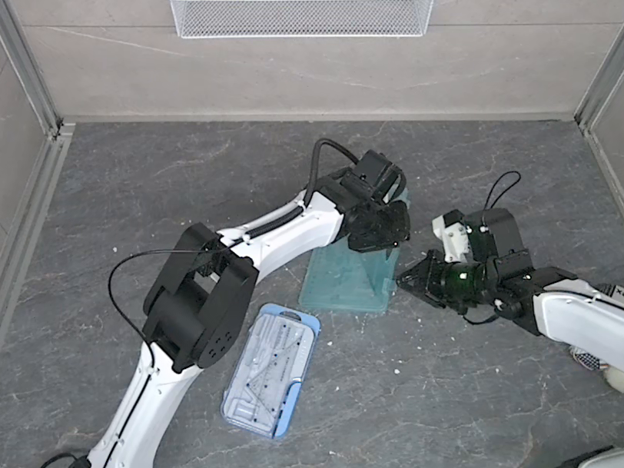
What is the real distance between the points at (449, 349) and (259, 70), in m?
0.65
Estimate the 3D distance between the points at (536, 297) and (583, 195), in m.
0.57
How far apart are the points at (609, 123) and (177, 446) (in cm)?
109.2
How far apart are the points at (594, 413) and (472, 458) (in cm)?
20.9
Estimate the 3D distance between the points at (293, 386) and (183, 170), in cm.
49.7
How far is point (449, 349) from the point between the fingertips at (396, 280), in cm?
14.4
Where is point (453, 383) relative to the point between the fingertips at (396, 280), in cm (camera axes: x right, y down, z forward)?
8.4, 15.5, -2.4
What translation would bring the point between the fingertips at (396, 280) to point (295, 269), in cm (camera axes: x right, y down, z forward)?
-16.1, 0.1, 10.1
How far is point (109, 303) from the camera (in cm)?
56.7
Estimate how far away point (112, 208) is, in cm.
109.0
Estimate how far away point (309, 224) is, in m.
0.67
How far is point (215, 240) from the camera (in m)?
0.60
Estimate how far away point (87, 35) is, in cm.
111.0
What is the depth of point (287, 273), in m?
0.99
